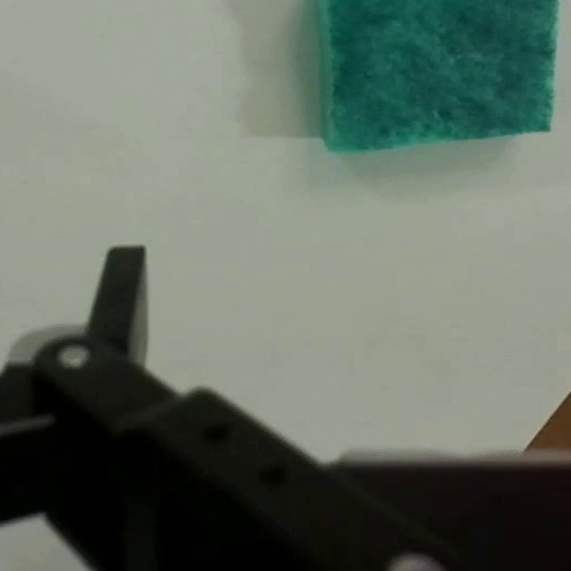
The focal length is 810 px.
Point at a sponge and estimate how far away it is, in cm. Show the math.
Location: (441, 57)
Opposite edges: (317, 64), (557, 43)
Span in pixels = √((557 - 317)² + (64 - 43)²) = 241 px
Actual span ≈ 8.3 cm
Distance = focal length × actual span / span in pixels = 810 × 8.3 / 241 = 27.9 cm
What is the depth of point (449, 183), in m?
0.31
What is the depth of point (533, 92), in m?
0.28
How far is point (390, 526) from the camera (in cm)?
7.4
